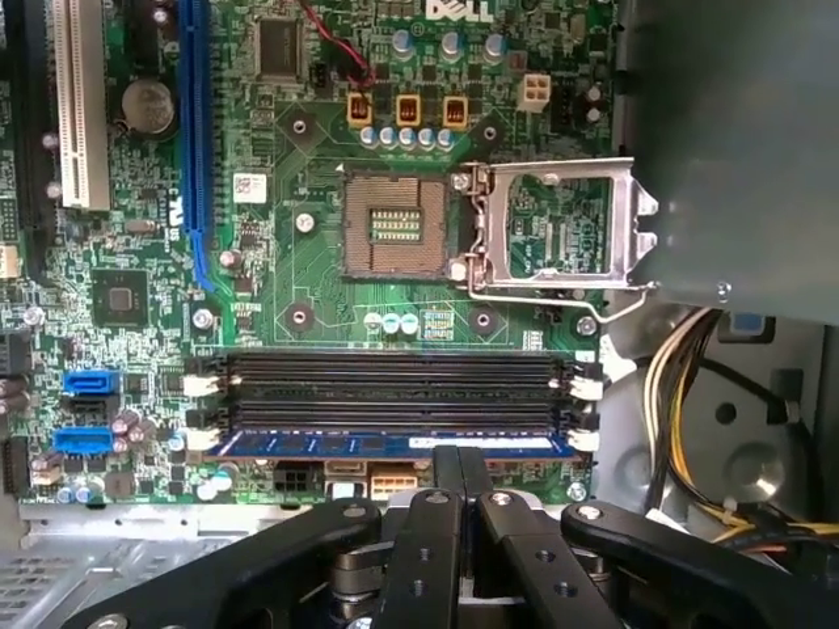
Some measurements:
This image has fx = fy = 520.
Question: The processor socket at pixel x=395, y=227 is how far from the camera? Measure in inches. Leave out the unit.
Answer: 8.2

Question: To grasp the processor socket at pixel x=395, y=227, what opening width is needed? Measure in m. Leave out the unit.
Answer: 0.040

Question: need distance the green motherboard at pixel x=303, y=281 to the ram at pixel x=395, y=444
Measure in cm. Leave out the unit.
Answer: 7.5

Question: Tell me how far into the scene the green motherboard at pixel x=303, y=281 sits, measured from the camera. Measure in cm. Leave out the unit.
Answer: 21.0

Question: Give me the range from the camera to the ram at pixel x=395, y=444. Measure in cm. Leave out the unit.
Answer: 20.2

